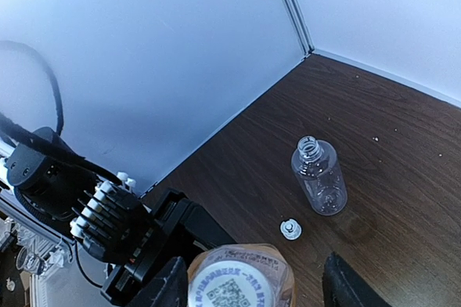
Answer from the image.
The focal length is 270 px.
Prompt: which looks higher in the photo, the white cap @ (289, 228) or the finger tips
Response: In the photo, the white cap @ (289, 228) appears higher than the finger tips.

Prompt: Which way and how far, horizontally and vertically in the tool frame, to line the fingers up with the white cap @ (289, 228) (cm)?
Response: Shift 6.4 centimeters to the right and 24.2 centimeters down.

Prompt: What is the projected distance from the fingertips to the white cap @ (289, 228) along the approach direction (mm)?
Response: Around 266 millimeters to go.

